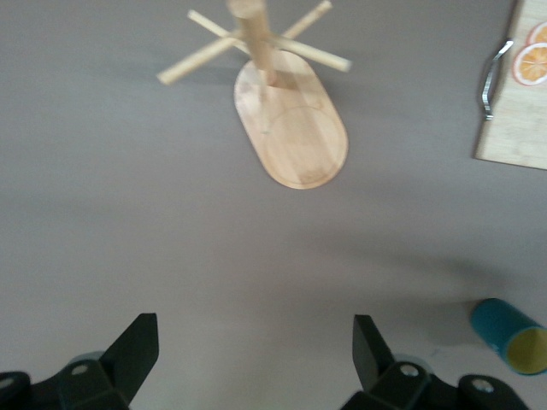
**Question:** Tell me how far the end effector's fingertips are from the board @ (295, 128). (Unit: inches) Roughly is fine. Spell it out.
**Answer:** sixteen inches

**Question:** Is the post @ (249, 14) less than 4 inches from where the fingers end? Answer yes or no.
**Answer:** no

